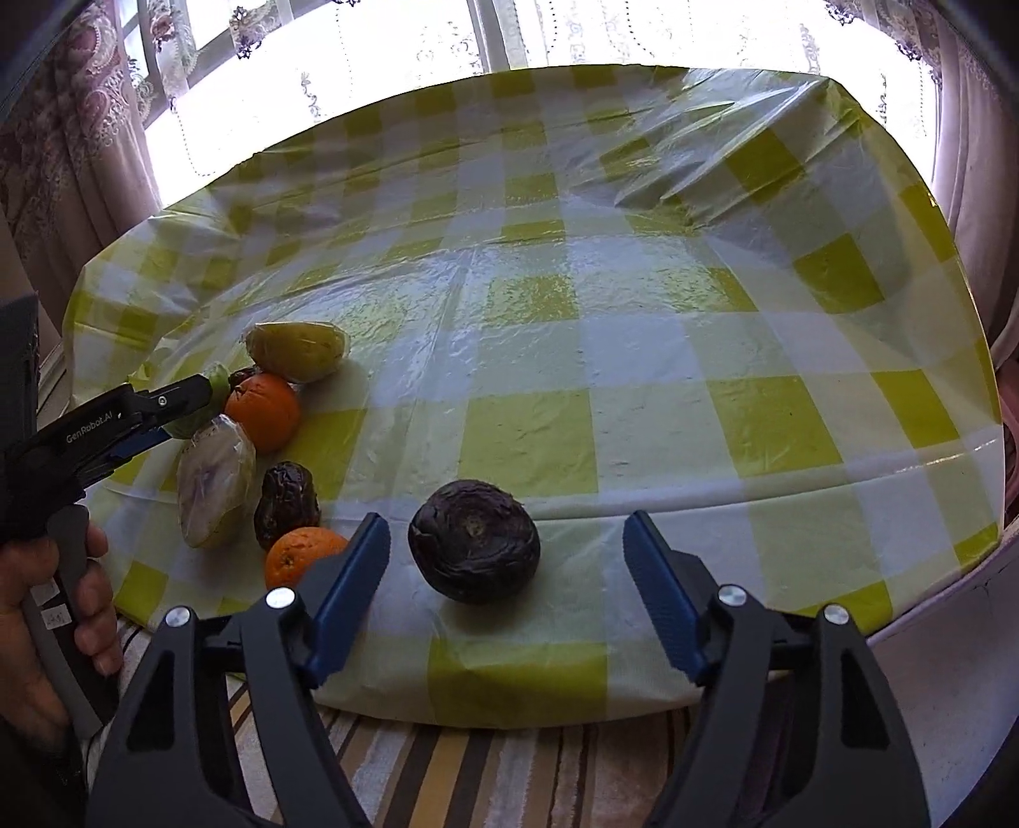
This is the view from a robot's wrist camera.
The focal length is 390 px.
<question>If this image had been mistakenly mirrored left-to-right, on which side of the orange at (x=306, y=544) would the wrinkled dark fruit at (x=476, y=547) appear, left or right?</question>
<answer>left</answer>
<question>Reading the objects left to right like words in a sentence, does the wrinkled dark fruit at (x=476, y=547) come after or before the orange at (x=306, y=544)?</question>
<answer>after</answer>
